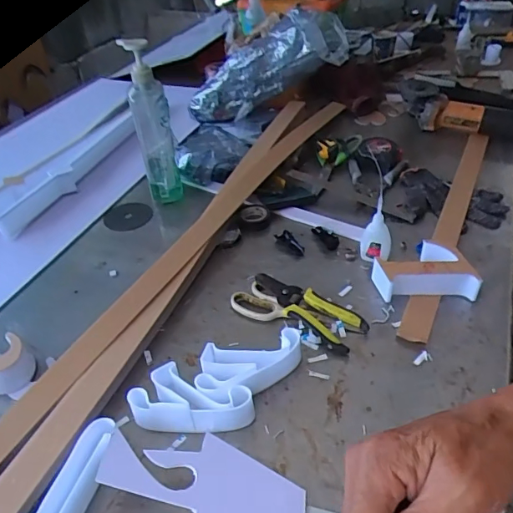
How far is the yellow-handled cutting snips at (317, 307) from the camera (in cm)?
67.1
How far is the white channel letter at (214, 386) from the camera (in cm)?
56.2
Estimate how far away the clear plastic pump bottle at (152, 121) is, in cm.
84.1
